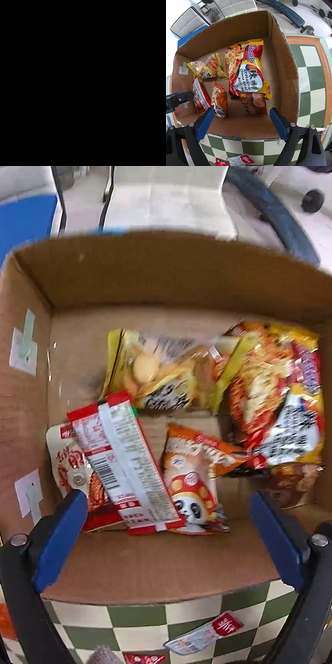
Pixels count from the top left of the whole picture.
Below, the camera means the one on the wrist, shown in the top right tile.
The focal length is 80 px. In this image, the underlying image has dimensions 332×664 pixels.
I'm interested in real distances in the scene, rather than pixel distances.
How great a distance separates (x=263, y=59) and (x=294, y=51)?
94mm

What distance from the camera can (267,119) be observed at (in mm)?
168

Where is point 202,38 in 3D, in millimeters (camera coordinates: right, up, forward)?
(-134, 133, 172)

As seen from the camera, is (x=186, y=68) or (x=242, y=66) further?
(x=186, y=68)

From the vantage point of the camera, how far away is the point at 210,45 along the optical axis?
0.213 metres

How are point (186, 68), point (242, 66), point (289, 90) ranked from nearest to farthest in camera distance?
point (289, 90) → point (242, 66) → point (186, 68)

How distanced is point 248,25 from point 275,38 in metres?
0.075

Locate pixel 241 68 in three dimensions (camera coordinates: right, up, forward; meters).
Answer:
(-0.017, 0.032, 0.172)

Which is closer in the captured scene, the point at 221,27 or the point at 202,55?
the point at 221,27

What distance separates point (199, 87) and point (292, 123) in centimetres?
24.9

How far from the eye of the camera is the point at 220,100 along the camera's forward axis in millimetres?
202

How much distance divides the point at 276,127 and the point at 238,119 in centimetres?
12.7

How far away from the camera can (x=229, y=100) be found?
222 mm

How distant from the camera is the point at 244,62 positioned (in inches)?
6.88

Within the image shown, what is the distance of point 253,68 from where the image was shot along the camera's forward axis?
167 millimetres

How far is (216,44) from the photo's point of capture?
0.711 ft

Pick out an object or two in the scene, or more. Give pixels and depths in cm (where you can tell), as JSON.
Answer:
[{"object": "red-and-white packet", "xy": [200, 94], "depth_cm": 21.3}, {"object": "big yellow noodle bag", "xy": [248, 71], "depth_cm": 16.7}, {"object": "open cardboard box", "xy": [284, 71], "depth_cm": 14.4}, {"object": "brown packet", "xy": [253, 103]}, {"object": "yellow biscuit bag", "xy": [206, 68], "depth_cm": 19.2}, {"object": "orange panda packet", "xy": [219, 100], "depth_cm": 20.1}]

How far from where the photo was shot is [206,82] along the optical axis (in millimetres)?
249
